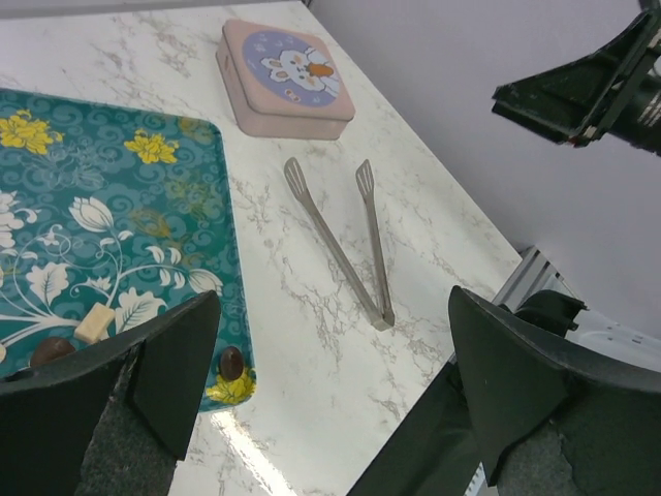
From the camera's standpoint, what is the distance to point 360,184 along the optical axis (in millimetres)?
665

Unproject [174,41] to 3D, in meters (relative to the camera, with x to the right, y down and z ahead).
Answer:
(-0.250, -0.320, 0.619)

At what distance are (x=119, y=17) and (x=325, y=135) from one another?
0.350 metres

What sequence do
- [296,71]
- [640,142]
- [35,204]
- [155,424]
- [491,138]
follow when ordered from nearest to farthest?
1. [155,424]
2. [640,142]
3. [35,204]
4. [296,71]
5. [491,138]

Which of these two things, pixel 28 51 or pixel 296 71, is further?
pixel 296 71

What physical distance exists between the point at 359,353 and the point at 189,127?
0.379 meters

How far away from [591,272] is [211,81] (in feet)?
2.508

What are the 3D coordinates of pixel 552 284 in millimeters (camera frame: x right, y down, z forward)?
(421, 69, 786)

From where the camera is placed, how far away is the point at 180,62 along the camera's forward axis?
606 millimetres

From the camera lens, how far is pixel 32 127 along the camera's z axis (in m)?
0.450

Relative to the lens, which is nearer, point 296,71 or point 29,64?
point 29,64

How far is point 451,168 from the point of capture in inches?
33.73

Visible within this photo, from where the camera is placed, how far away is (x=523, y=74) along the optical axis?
0.694m

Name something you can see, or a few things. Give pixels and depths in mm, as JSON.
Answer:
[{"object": "tan chocolate", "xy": [94, 323], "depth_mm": 377}]

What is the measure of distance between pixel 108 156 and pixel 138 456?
0.475m

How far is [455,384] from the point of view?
1.829 ft

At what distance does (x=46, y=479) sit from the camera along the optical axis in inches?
2.61

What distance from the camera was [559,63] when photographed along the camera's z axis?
65.3 cm
